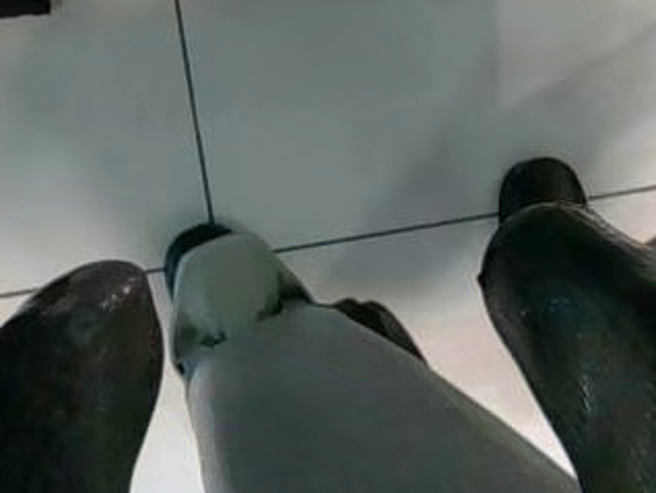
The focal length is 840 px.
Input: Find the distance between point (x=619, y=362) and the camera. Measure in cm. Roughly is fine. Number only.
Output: 8
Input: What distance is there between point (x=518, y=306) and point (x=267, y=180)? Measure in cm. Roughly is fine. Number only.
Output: 51
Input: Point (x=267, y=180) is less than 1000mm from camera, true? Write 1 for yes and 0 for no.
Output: 1
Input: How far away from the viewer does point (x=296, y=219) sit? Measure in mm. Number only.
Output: 615
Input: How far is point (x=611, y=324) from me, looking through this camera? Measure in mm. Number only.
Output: 81
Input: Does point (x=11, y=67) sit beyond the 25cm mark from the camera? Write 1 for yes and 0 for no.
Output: 1
